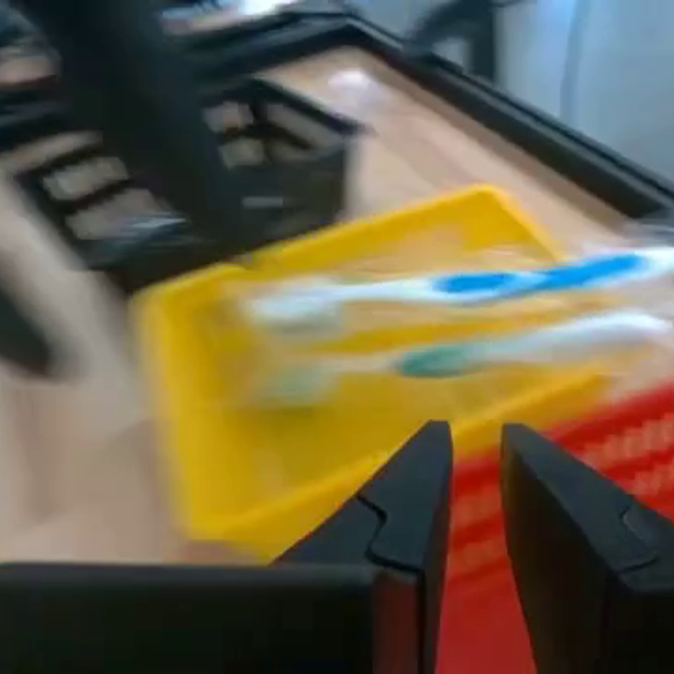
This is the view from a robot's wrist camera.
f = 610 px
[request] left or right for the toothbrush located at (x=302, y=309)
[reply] Left
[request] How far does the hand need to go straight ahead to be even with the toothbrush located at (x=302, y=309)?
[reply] Approx. 12.2 centimeters
